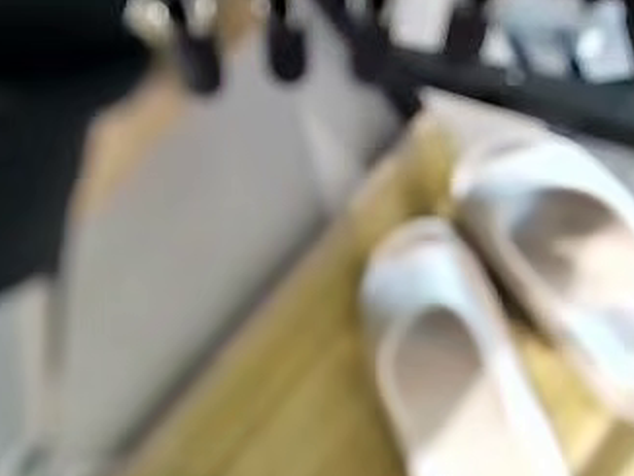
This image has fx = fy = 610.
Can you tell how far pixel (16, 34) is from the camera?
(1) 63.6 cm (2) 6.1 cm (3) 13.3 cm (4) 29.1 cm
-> (2)
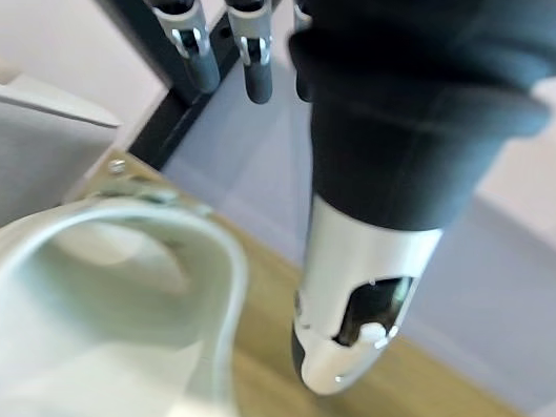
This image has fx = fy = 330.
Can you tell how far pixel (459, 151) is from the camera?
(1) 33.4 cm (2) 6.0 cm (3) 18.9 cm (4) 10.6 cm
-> (2)
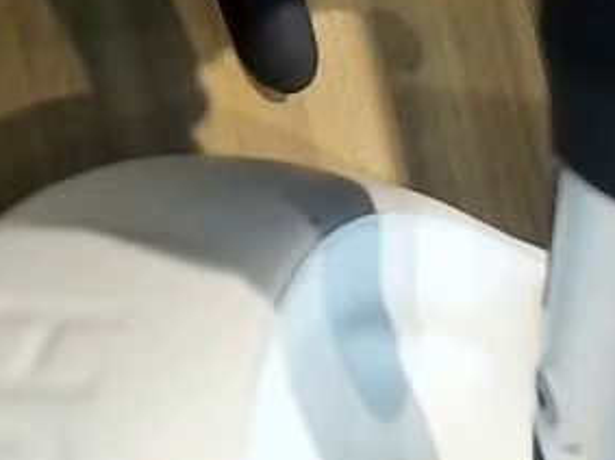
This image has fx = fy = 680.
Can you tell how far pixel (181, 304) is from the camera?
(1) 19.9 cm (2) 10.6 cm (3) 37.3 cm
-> (2)
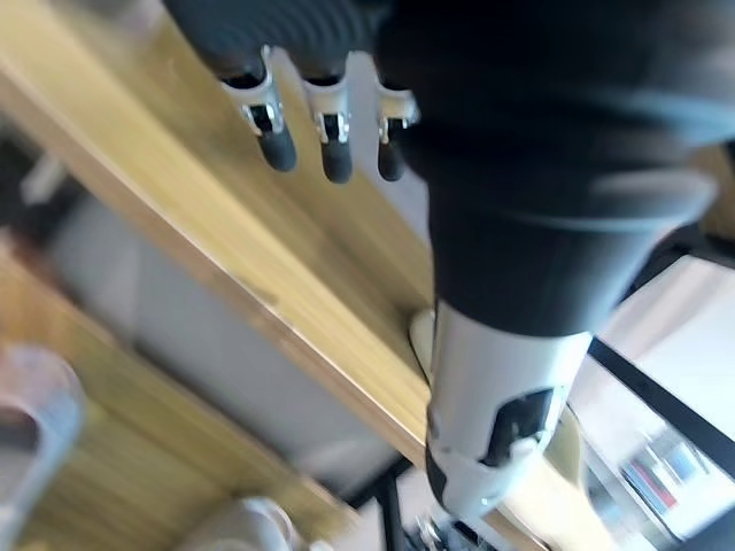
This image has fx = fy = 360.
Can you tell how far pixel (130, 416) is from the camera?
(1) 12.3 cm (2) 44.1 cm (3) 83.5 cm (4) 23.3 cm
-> (2)
